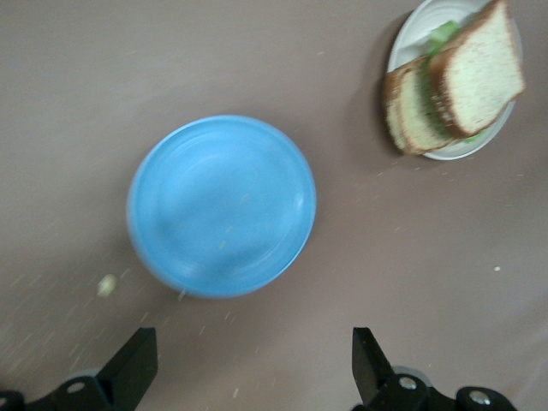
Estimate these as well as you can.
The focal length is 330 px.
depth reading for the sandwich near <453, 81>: 0.342 metres.
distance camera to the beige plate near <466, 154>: 0.437 metres.
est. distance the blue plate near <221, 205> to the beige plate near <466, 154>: 0.327 metres.
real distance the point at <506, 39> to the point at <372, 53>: 0.138 metres.
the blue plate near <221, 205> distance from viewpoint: 0.371 metres.
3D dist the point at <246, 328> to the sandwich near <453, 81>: 0.374 metres.
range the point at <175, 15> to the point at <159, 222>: 0.207 metres.
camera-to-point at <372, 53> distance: 0.392 metres.
